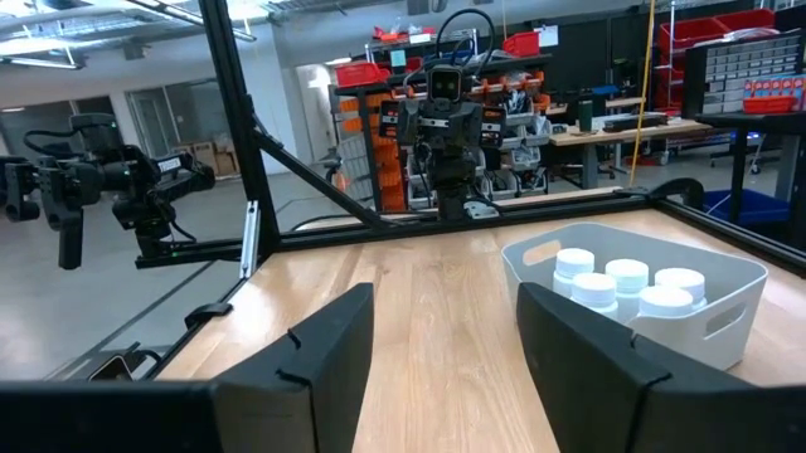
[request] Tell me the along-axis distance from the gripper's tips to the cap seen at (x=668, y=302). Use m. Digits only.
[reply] 0.179
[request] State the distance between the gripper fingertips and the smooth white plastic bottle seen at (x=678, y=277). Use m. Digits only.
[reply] 0.328
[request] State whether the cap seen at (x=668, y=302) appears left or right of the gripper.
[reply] right
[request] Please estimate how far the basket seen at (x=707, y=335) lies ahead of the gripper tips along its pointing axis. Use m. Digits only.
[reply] 0.173
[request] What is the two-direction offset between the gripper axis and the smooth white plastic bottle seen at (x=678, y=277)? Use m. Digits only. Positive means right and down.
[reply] (0.224, 0.106)
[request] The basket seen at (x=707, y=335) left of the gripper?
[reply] no
